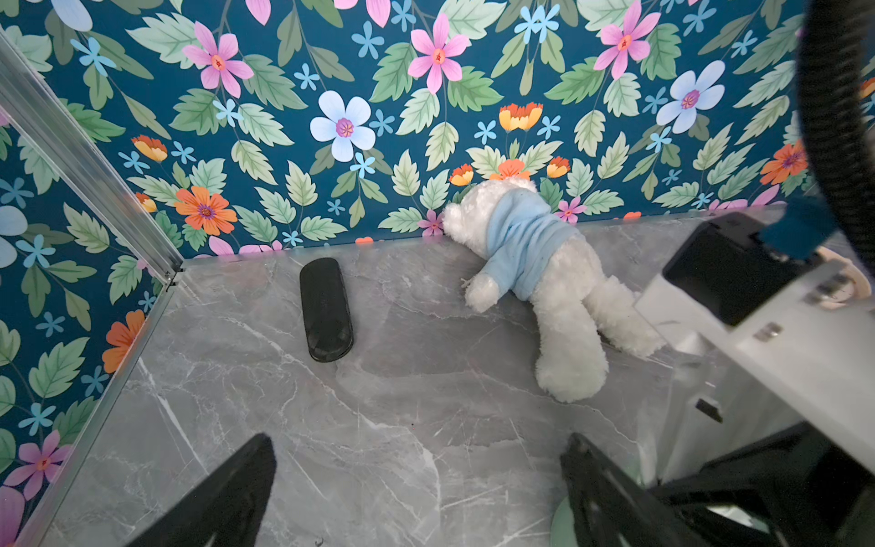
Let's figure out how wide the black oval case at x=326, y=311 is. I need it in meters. 0.061m
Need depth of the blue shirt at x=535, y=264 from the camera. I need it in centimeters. 37.0cm
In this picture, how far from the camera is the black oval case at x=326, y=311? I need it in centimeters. 40.6cm
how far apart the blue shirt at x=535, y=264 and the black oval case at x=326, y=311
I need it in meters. 0.271m
